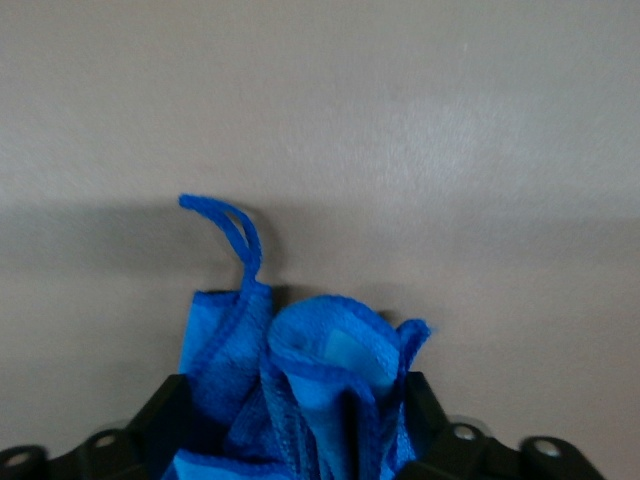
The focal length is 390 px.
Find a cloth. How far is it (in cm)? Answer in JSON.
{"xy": [298, 389], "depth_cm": 12.6}
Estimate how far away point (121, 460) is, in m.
0.095
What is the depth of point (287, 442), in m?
0.136
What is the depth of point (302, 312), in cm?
13.8
